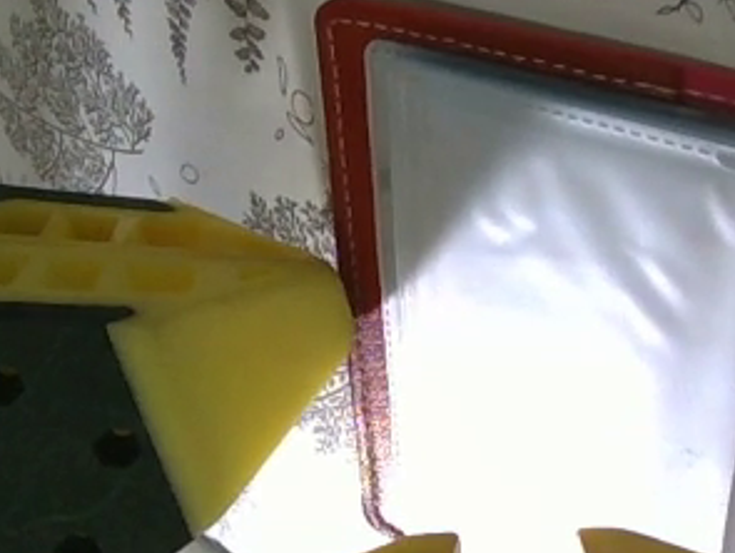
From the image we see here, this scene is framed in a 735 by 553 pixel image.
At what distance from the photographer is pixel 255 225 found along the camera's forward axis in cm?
19.4

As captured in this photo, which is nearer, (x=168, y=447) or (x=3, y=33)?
(x=168, y=447)

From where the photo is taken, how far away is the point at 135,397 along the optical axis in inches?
5.40

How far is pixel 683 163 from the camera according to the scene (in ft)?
0.33

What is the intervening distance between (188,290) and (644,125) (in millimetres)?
71

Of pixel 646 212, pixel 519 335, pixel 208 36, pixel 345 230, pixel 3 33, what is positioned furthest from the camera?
pixel 3 33

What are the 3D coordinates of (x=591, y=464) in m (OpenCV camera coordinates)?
(0.031, 0.026, 0.132)

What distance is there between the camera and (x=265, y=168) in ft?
0.60

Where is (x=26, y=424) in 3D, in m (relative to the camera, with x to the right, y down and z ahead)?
(-0.044, 0.019, 0.137)

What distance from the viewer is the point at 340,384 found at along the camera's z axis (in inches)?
7.70

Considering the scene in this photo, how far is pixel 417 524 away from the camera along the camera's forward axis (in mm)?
172

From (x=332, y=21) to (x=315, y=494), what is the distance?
0.385ft

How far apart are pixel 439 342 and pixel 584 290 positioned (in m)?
0.03

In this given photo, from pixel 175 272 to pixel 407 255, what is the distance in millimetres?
34

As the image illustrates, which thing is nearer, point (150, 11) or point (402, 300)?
point (402, 300)

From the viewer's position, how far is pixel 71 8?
214 mm

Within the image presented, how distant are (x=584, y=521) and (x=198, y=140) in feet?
0.35

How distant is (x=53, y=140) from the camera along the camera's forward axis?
24.8 cm

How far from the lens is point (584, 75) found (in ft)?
0.38

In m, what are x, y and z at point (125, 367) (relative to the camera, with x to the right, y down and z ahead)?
(-0.031, 0.012, 0.135)

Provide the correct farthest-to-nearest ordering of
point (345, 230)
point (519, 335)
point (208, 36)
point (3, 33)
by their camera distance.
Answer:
point (3, 33)
point (208, 36)
point (345, 230)
point (519, 335)

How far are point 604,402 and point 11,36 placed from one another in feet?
0.59

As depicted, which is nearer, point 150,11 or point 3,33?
point 150,11
